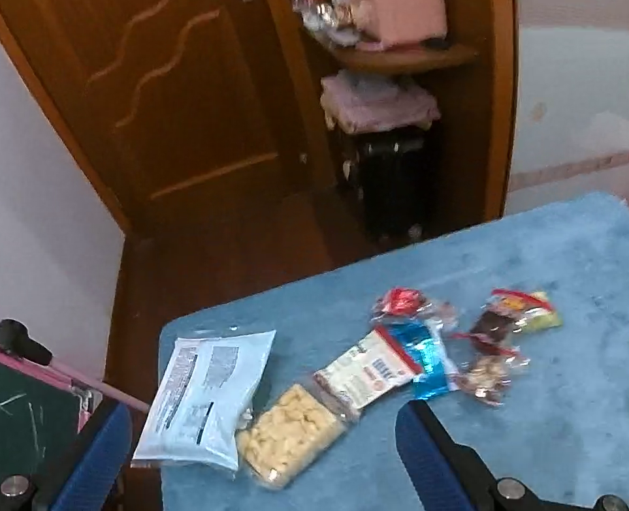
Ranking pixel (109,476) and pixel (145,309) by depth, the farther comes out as pixel (145,309).
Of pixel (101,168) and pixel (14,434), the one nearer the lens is pixel (14,434).
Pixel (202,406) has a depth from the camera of 346 mm.
